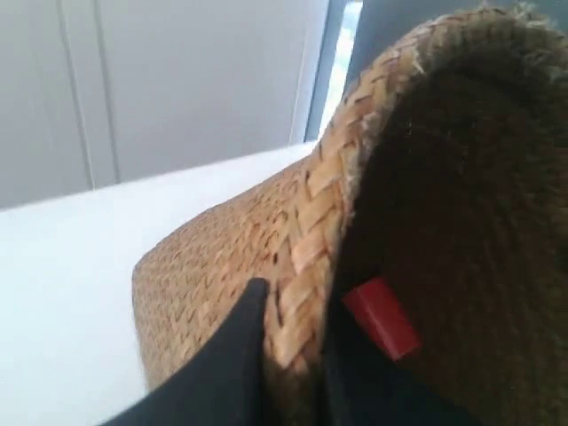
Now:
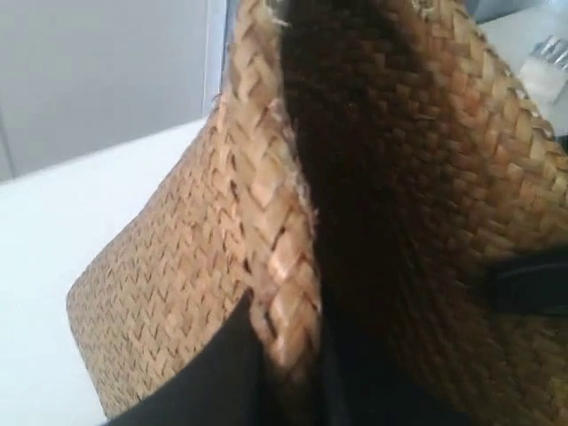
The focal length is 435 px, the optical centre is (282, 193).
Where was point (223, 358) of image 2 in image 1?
on the gripper
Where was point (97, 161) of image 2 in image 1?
[211, 165]
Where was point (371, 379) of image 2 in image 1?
on the gripper
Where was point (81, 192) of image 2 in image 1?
[196, 192]
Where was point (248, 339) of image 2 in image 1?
on the gripper
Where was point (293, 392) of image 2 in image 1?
moved
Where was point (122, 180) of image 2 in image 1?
[234, 185]
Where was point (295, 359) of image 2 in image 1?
moved
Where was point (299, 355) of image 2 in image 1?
moved
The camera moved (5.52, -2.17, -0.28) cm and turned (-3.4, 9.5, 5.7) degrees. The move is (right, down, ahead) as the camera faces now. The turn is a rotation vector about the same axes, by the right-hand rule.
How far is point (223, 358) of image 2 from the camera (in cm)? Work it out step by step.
Match in image 1: it moves with the camera, so can't triangulate
Depth by eye ≈ 7.8 cm
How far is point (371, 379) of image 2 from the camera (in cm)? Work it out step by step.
Match in image 1: it moves with the camera, so can't triangulate
Depth by eye ≈ 7.1 cm
